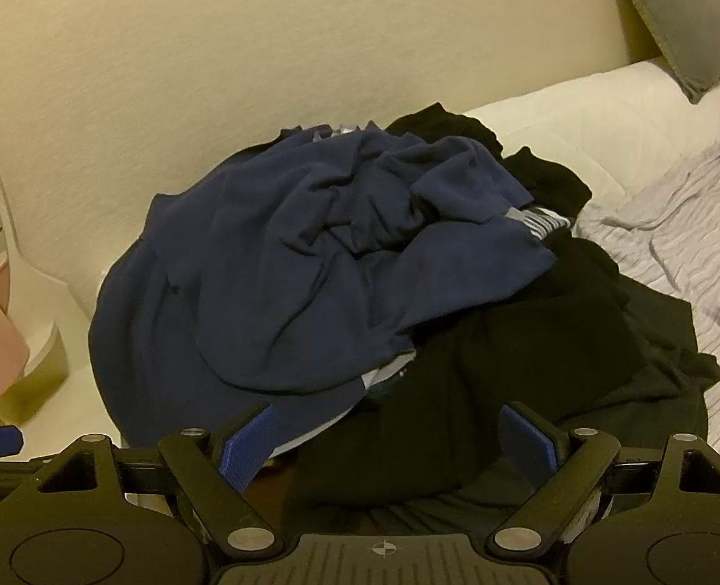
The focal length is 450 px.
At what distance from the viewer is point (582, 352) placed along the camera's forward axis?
0.360 m

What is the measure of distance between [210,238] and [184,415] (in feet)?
0.643

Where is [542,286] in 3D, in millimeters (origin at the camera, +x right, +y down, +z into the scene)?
(168, -6, 395)

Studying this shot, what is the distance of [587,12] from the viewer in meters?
0.729

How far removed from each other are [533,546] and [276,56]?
698mm

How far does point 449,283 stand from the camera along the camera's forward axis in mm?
396

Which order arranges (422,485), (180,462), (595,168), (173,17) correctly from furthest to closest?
(595,168), (173,17), (422,485), (180,462)

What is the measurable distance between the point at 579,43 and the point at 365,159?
0.621 meters

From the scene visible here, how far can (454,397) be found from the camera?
36.9 centimetres

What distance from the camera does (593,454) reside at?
0.247ft

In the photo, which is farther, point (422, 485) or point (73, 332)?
point (73, 332)

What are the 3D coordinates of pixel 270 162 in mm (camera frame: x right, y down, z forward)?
(-108, -157, 525)

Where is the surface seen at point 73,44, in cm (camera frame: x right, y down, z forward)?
(-40.6, -34.7, 47.2)

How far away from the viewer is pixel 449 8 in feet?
2.147

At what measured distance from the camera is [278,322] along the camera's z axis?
430mm

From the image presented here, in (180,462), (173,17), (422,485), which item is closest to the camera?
(180,462)

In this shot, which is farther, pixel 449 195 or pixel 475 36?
pixel 475 36

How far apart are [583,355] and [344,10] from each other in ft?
1.953

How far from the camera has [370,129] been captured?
0.539 metres

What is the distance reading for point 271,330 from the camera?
1.410ft

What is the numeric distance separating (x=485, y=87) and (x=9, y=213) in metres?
0.819

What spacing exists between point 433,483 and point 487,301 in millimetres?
160

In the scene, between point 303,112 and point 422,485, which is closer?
point 422,485
